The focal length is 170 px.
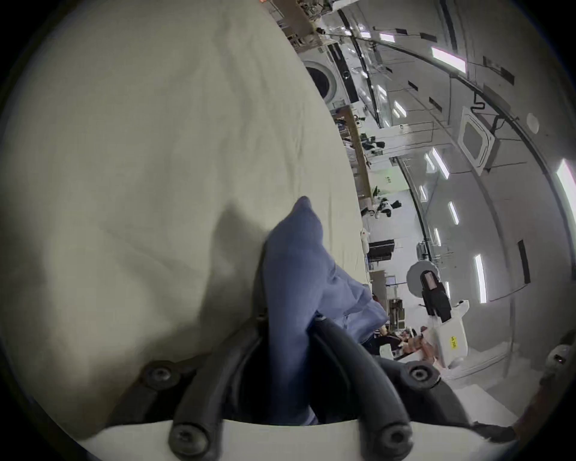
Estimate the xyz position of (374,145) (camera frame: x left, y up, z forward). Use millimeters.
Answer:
(-2267, 2259, 3779)

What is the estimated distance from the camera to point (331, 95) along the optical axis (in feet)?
3.681

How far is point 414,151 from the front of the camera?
5.434m

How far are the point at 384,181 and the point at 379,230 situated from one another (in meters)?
1.591

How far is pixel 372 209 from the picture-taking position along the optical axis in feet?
13.118

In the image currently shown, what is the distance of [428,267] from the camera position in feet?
9.407

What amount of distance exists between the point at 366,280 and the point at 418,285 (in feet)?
11.220

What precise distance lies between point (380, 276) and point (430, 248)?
6.466 meters

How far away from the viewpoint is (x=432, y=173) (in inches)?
258.26

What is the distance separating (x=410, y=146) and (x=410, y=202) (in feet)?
11.942

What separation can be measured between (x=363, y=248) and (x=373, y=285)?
3.056 m

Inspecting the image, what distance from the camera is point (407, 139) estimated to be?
16.808ft

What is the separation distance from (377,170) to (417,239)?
503.4cm

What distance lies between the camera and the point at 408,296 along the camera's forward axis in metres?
7.010

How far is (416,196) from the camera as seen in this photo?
25.929 feet

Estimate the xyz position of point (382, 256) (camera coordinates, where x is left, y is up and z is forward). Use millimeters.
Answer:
(-4100, -1125, 6627)

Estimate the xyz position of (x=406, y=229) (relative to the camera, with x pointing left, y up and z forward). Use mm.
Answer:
(-3684, 32, 4536)

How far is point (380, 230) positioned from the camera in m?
4.738
